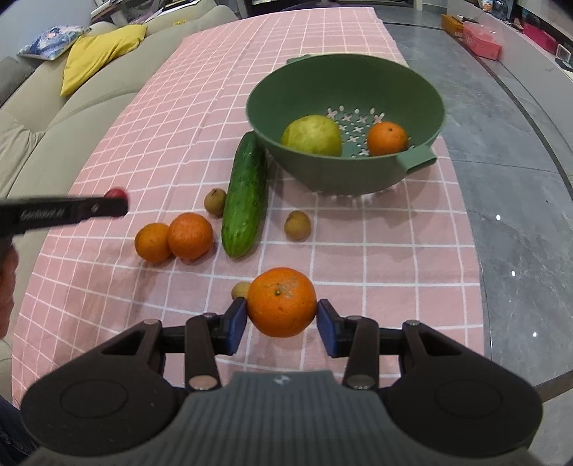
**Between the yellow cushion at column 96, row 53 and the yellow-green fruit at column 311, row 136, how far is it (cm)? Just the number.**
130.4

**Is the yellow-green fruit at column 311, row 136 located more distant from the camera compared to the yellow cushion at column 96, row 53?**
No

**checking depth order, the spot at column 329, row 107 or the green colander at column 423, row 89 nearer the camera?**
green colander at column 423, row 89

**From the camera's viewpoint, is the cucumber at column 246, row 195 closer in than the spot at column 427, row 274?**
No

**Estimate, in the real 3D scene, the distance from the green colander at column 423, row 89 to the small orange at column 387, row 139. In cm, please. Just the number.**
7.7

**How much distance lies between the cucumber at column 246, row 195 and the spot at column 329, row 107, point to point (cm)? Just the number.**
18.1

